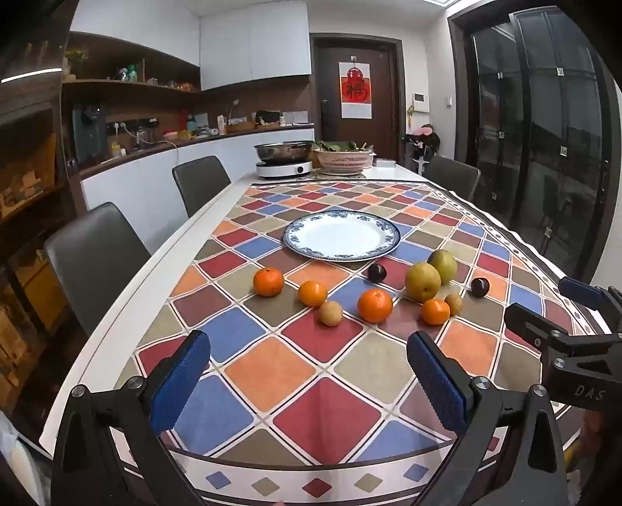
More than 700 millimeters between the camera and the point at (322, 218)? No
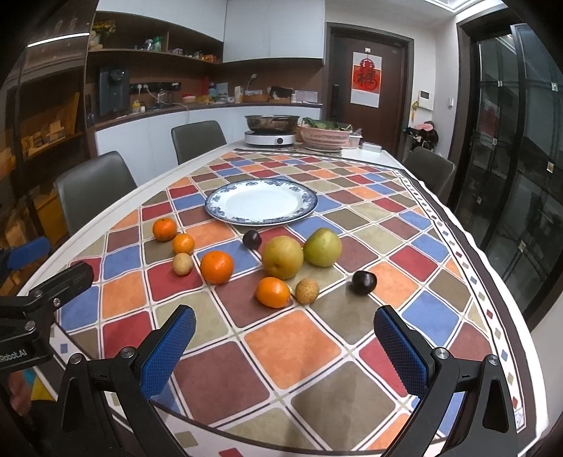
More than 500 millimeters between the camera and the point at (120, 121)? Yes
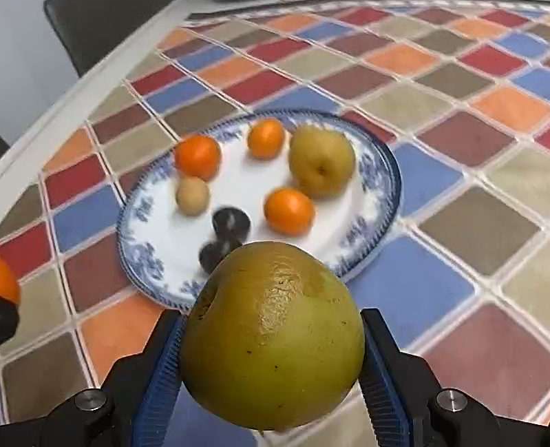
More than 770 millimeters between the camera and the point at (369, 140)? No
